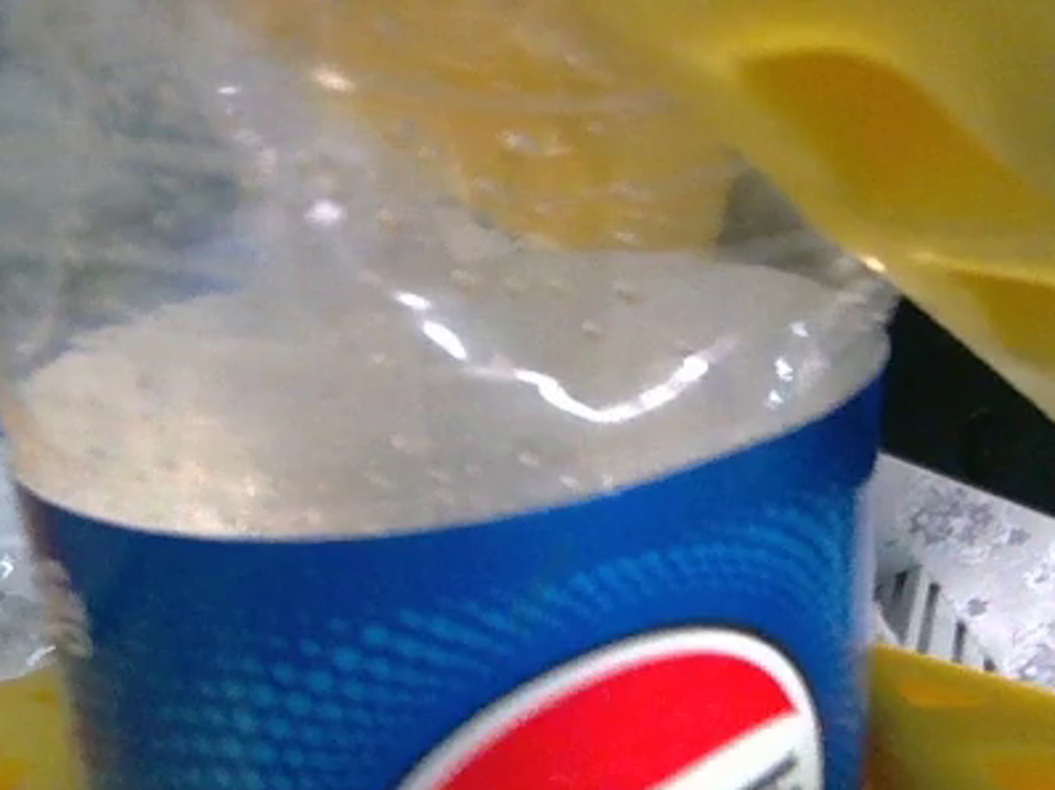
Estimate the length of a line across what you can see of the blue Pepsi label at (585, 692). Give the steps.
True size ~ 4.4 cm
Edge pixels: (85, 757), (860, 657)
Size in pixels = sqrt((860 - 85)**2 + (757 - 657)**2) = 781 px
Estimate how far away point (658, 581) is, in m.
0.050
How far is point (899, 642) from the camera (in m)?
0.589
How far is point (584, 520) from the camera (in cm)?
4.8
